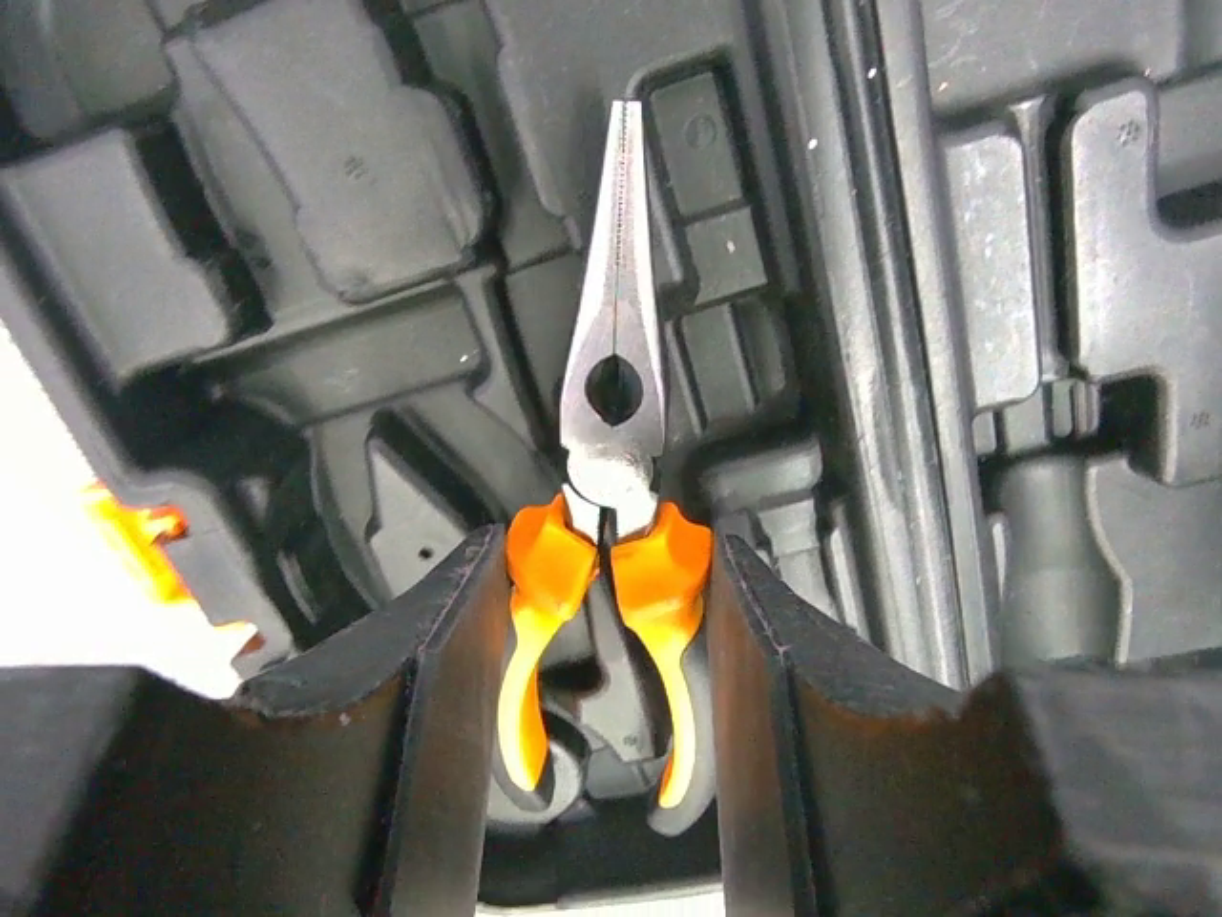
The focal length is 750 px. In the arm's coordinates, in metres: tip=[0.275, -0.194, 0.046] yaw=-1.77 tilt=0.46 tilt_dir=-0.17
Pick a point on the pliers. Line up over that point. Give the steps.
Pliers: pixel (608, 507)
Going straight down, the gripper lands at: (600, 547)
Gap right in the image: about 0.001 m
Gap up in the image: about 0.011 m
Image right, in the arm's axes = (cos(yaw), sin(yaw)) = (cos(-1.77), sin(-1.77)) = (-0.198, -0.980)
Image up, in the arm's axes = (-sin(yaw), cos(yaw)) = (0.980, -0.198)
Move = gap right * image right + gap up * image up = 0.001 * (-0.198, -0.980) + 0.011 * (0.980, -0.198) = (0.011, -0.003) m
New position = tip + move = (0.275, -0.194) + (0.011, -0.003) = (0.286, -0.197) m
Distance to move = sqrt(0.011^2 + (-0.003)^2) = 0.011 m
Already lined up (within 0.02 m)? 0.011 < 0.02, so yes
